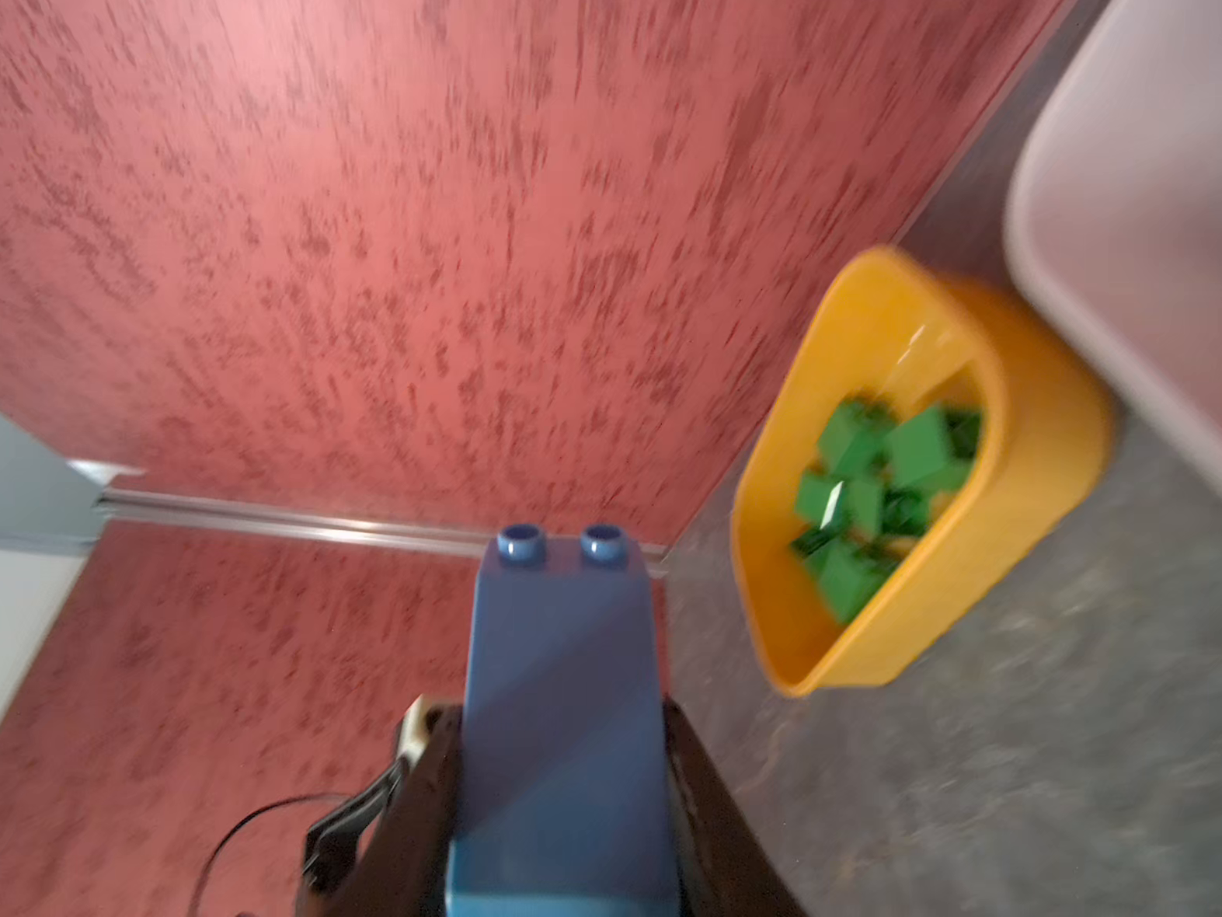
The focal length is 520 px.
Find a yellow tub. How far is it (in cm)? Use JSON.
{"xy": [917, 339], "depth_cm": 32.7}
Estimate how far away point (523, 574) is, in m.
0.091
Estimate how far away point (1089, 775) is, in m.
0.215
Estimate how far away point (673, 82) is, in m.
0.320
